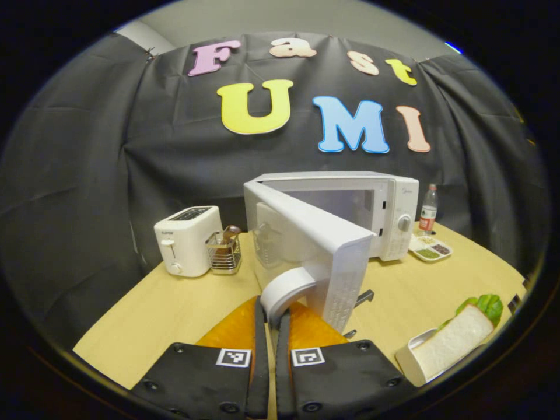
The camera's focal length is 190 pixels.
What's the z-distance of the spot at 163,144 from the camera?
A) 2669 mm
B) 1356 mm
C) 689 mm
Answer:
C
Please give distance of the spot at 231,185 from the spot at 226,308.
A) 560 mm
B) 879 mm
Answer:
A
Tell me the distance from the viewpoint to the spot at 352,102.
A) 86 mm
B) 714 mm
C) 353 mm
D) 175 mm
Answer:
B
Give the depth of the spot at 124,129 relative to the camera.
A) 605 mm
B) 277 mm
Answer:
A
Estimate how far the spot at 163,144 lies from the spot at 352,102 in the physical scene.
A) 501 mm
B) 920 mm
C) 1689 mm
D) 273 mm
Answer:
B
What's the distance to the spot at 339,88 from the camera position?
A) 444 mm
B) 1090 mm
C) 1708 mm
D) 696 mm
Answer:
D
